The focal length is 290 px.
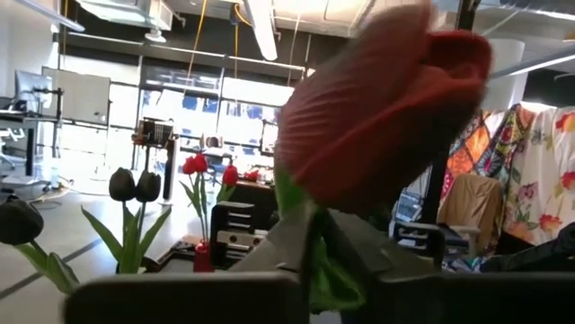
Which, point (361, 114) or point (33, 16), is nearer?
point (361, 114)

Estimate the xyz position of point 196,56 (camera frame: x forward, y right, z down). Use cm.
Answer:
(474.4, -154.3, -177.4)

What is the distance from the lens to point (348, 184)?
9.0 centimetres

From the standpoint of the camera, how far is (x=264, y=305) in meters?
0.035

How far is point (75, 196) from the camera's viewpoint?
3901 mm

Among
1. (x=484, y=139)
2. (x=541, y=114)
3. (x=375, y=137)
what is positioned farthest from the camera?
(x=484, y=139)

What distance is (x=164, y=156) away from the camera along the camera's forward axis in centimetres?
421.3

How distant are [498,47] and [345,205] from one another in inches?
181.79

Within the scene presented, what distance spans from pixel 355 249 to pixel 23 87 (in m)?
4.602

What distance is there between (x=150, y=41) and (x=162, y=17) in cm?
46.8

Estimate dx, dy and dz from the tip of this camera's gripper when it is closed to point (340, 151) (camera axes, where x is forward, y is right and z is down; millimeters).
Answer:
(-22, 5, -23)

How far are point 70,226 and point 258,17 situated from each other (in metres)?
3.294

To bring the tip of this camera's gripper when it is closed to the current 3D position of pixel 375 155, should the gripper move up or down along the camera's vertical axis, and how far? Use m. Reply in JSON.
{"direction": "up", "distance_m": 0.022}

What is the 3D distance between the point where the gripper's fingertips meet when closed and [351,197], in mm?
22

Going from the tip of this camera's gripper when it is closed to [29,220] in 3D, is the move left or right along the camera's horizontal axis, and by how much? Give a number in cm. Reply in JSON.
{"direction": "left", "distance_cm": 28.0}

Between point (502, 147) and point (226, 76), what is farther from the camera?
point (226, 76)

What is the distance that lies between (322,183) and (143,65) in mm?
5427

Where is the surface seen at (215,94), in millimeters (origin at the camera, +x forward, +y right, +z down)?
(4692, -1216, -1125)

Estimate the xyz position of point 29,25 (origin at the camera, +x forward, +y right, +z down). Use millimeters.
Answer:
(4054, -3674, -1952)

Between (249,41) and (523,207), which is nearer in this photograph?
(523,207)

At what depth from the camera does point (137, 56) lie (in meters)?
4.692

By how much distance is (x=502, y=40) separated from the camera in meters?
3.603

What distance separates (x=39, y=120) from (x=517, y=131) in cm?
513.3

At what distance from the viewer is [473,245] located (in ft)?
8.516

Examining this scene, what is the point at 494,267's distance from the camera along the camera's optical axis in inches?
34.30

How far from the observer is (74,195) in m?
3.913

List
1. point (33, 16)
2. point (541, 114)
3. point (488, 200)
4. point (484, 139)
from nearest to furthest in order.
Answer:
point (541, 114)
point (488, 200)
point (484, 139)
point (33, 16)
